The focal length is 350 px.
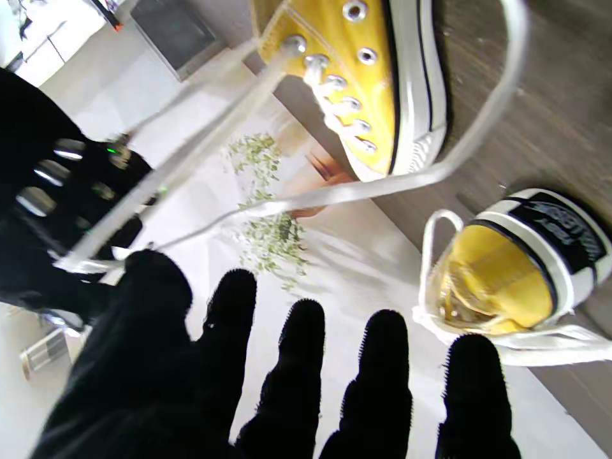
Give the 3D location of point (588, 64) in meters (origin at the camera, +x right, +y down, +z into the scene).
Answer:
(0.091, -0.053, 0.125)

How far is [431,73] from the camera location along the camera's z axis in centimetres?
18.6

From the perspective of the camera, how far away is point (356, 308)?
0.48 metres

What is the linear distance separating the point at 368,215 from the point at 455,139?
287mm

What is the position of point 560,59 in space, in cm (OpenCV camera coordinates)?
(8.8, -5.9, 13.3)

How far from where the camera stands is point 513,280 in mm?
173

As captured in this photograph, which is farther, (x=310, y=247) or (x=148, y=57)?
(x=148, y=57)

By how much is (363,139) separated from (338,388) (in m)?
0.35

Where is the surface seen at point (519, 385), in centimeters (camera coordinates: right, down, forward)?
(23.7, 17.4, 40.4)

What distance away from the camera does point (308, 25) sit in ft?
0.47

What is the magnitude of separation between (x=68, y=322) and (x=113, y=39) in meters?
0.80

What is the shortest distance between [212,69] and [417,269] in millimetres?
517

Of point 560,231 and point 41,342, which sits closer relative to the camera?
point 560,231

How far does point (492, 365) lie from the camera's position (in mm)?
97

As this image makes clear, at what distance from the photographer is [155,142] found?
25.46 inches

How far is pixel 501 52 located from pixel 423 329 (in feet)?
1.17

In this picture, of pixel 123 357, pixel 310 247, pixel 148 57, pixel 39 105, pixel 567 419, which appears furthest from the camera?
pixel 148 57

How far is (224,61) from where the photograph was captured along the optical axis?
657 mm

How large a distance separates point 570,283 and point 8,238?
0.817 feet

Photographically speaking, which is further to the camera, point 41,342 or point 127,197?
point 41,342

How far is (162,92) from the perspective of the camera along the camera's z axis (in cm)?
67.4

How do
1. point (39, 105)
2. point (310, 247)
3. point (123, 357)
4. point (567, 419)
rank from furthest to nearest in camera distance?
point (310, 247)
point (567, 419)
point (39, 105)
point (123, 357)

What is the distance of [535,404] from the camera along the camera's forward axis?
0.40m
